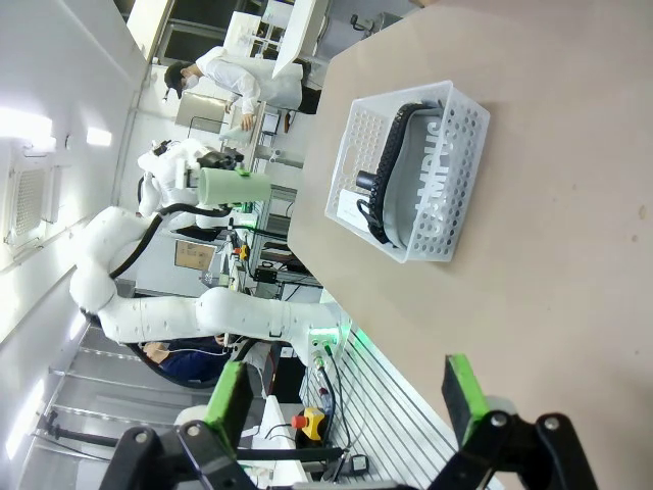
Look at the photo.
Point (581, 280) is less than 16 cm from camera, true? True or false?
false
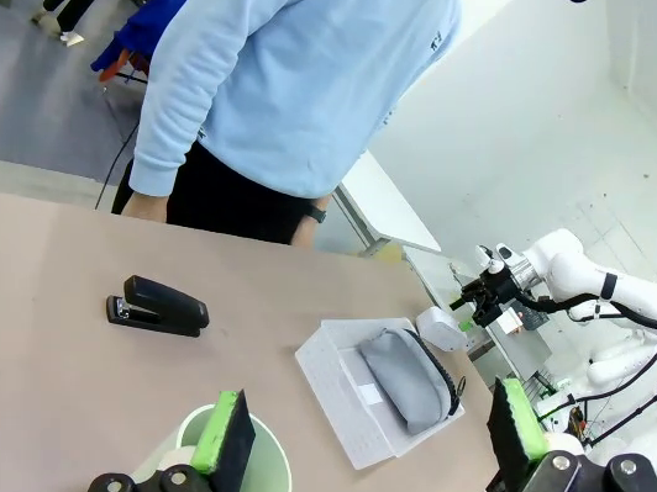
Point (127, 128) is less than 90 cm from camera, true? True or false?
false
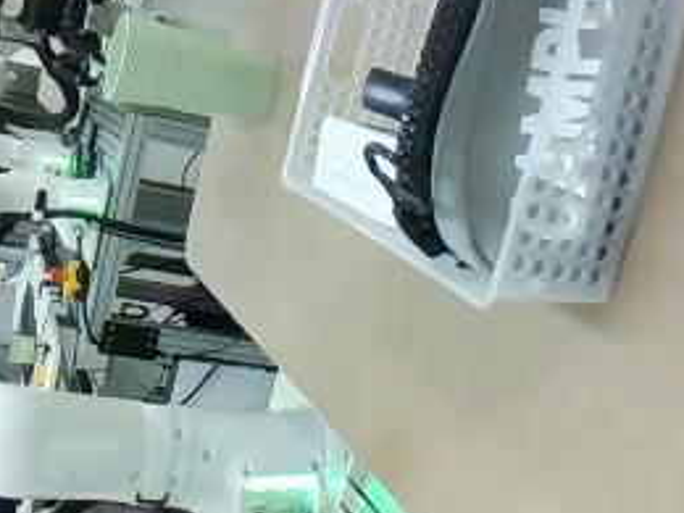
Point (377, 319) is less than 100 cm from camera, true? True or false?
true
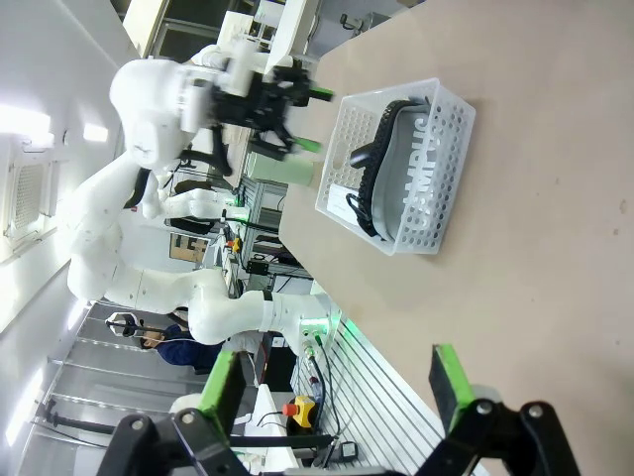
Point (40, 297) is less than 200 cm from camera, true? True or false?
false
